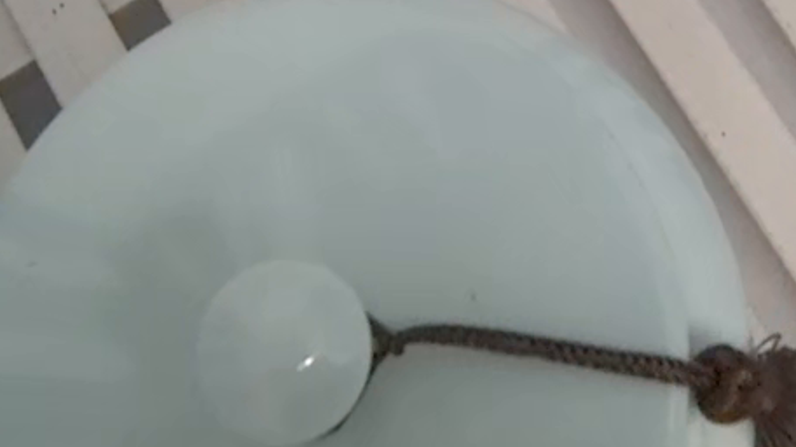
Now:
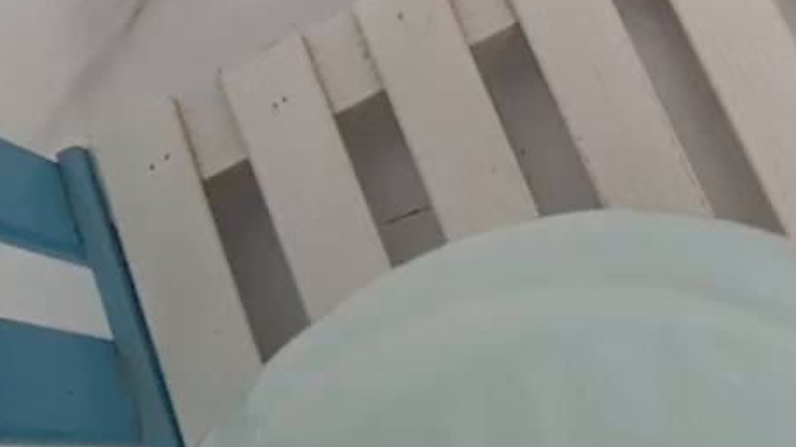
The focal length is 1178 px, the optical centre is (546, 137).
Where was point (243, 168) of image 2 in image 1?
[30, 67]
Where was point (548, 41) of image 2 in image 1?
out of view
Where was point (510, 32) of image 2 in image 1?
out of view
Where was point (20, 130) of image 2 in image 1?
out of view
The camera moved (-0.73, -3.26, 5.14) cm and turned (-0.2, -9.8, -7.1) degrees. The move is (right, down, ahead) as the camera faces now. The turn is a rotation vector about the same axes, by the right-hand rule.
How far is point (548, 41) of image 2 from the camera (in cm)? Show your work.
In image 1: out of view, so can't triangulate
Depth ≈ 24.6 cm
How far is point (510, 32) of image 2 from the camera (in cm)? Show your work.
In image 1: out of view, so can't triangulate
Depth ≈ 25.1 cm
